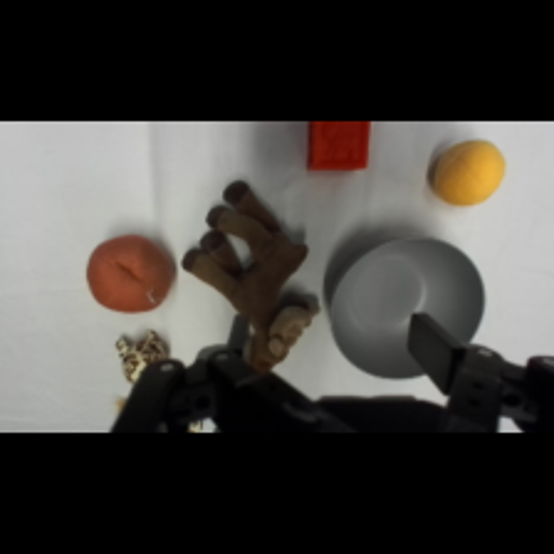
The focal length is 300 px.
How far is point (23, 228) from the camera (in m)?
0.37
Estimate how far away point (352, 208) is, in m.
0.37
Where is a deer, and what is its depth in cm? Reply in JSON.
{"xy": [253, 265], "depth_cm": 34.8}
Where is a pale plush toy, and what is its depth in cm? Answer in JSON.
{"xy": [142, 352], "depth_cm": 40.4}
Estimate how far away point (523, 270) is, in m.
0.40
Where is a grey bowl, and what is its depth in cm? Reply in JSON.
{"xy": [401, 298], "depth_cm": 40.0}
